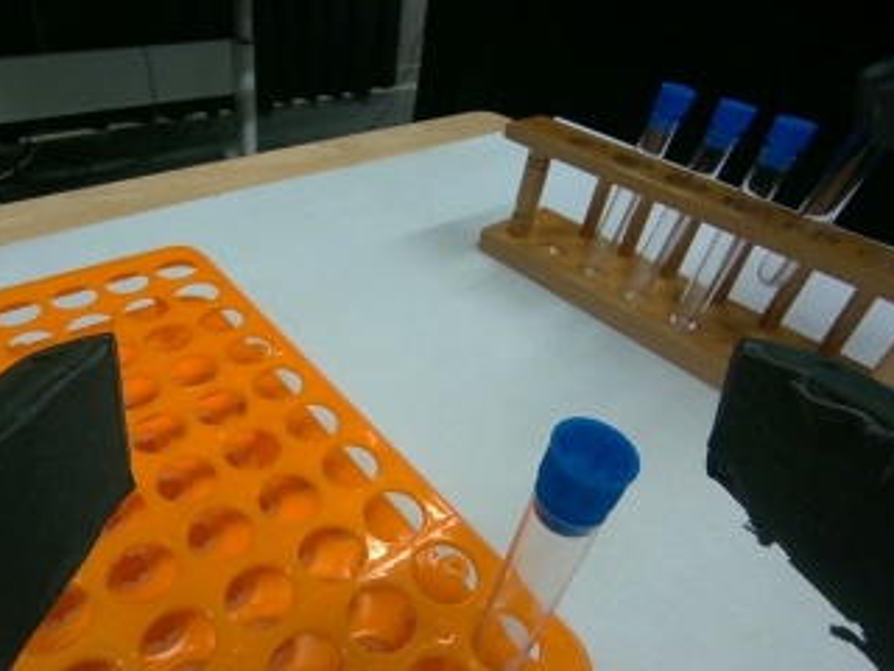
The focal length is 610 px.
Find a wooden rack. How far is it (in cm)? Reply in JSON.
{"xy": [535, 241], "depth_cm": 39.3}
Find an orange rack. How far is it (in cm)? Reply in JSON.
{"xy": [289, 557], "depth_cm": 16.6}
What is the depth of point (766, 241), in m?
0.273
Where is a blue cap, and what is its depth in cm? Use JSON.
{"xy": [588, 468], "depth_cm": 10.8}
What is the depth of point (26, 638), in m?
0.065
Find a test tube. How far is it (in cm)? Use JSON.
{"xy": [789, 132], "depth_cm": 26.8}
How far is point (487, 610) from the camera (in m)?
0.148
